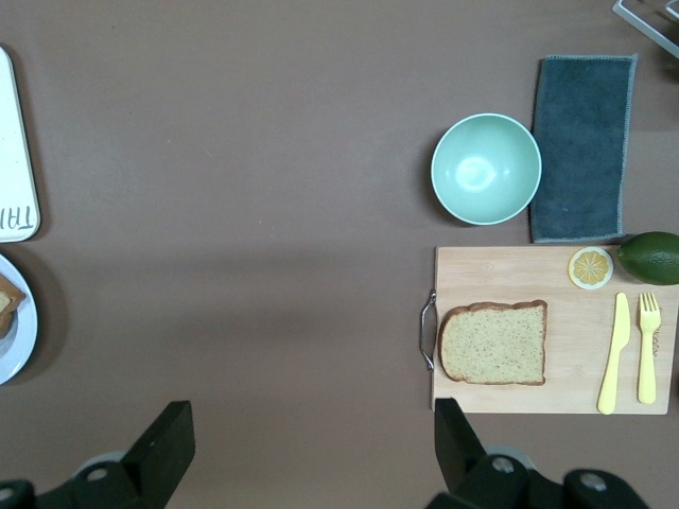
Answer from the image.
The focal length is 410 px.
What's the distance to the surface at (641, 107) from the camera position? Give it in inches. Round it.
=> Approximately 21 in.
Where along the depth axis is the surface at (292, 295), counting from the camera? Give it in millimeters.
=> About 575 mm from the camera.
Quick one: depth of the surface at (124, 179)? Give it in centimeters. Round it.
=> Close to 56 cm.
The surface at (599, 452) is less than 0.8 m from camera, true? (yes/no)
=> Yes
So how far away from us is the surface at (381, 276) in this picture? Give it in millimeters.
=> It's about 569 mm away.
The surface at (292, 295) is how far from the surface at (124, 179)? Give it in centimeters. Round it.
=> approx 28 cm
